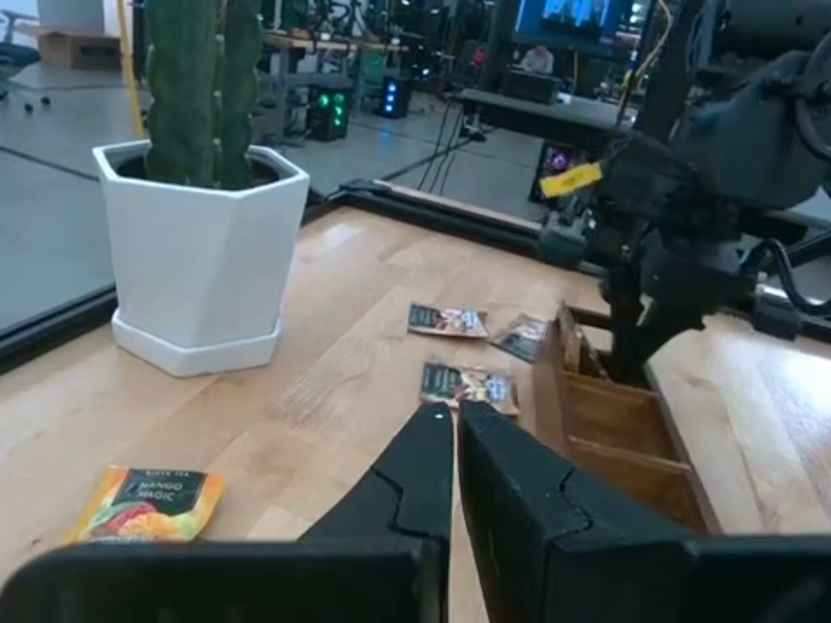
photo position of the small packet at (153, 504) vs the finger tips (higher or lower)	lower
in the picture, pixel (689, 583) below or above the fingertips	below
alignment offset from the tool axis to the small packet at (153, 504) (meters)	left by 0.135 / down by 0.131
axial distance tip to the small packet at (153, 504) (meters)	0.137
